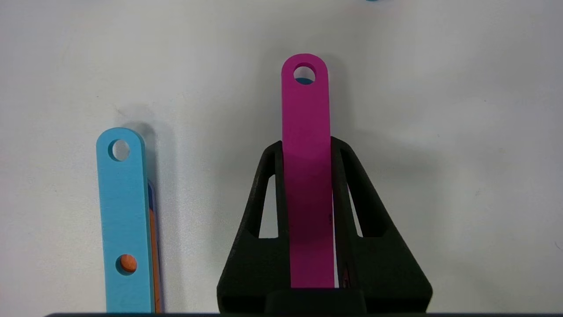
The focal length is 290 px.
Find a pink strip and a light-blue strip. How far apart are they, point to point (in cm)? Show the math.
Pink strip: pixel (305, 109), depth ≈ 11.9 cm
Light-blue strip: pixel (122, 174), depth ≈ 12.3 cm
Offset across the image ≈ 8.3 cm
Depth offset = 12.3 - 11.9 = 0.4 cm
Straight-line distance = √(offset across the image² + depth offset²) = √(8.3² + 0.4²) = 8.3 cm
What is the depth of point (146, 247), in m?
0.12
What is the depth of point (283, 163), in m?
0.12
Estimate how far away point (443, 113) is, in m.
0.13
